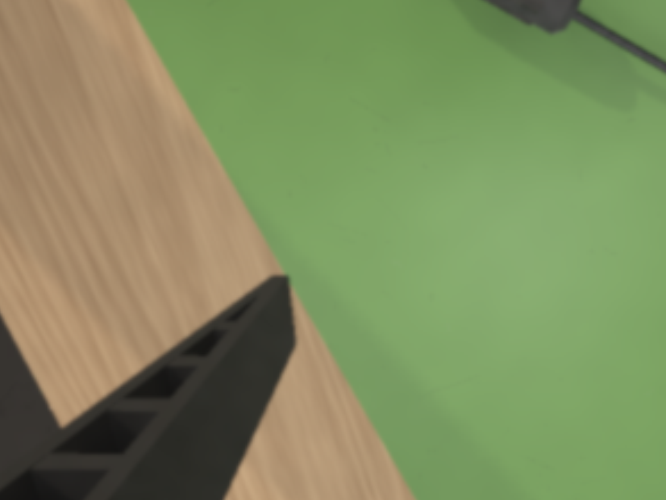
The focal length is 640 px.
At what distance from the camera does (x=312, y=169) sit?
238 millimetres

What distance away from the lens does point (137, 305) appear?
281 mm

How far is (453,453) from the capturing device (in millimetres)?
274

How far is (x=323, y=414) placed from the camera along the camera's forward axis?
0.284 m

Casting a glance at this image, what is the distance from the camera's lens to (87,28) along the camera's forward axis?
0.241 meters

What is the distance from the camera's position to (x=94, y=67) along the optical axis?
0.246m

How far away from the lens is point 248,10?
0.726 feet
